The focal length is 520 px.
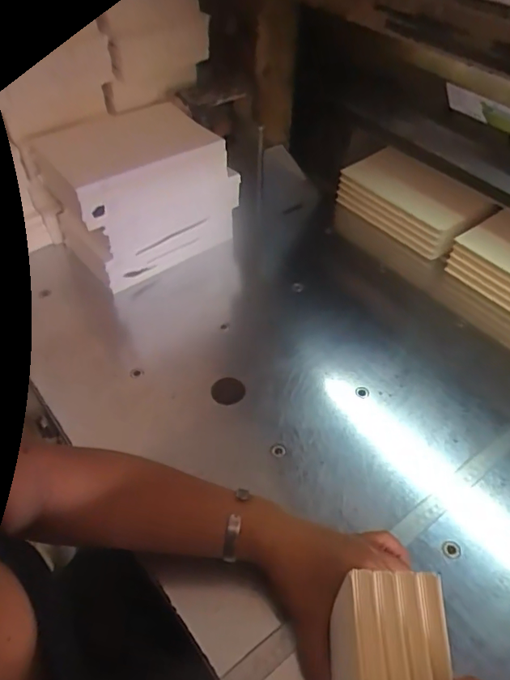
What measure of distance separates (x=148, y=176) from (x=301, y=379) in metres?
0.311

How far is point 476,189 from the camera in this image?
2.389ft

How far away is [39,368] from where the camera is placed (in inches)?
25.16

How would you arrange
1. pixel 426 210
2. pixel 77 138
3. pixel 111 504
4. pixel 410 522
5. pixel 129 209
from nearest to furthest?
pixel 111 504
pixel 410 522
pixel 129 209
pixel 77 138
pixel 426 210

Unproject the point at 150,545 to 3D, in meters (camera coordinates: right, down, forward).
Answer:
(-0.091, 0.180, 0.457)

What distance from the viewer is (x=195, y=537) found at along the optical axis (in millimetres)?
457

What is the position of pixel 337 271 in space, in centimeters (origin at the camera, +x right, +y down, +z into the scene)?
(14.8, -12.3, 93.9)

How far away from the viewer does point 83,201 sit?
60.6cm

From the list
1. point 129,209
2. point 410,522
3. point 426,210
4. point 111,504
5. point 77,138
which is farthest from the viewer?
point 426,210

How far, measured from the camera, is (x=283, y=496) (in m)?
0.542

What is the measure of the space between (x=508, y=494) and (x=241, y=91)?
61.0 centimetres

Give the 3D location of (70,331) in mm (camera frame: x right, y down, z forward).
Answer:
(-248, -11, 702)

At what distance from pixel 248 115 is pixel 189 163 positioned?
0.489ft

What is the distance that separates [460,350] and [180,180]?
1.562ft

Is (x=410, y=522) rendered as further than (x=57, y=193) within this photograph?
No

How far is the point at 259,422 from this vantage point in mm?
605

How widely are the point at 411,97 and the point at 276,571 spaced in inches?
23.94

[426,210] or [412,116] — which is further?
[426,210]

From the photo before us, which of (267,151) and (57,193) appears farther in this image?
(267,151)

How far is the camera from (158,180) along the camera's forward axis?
2.142 feet

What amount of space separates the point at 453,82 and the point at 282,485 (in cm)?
48.5

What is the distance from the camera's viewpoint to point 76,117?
2.386 ft

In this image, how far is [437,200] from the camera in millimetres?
794
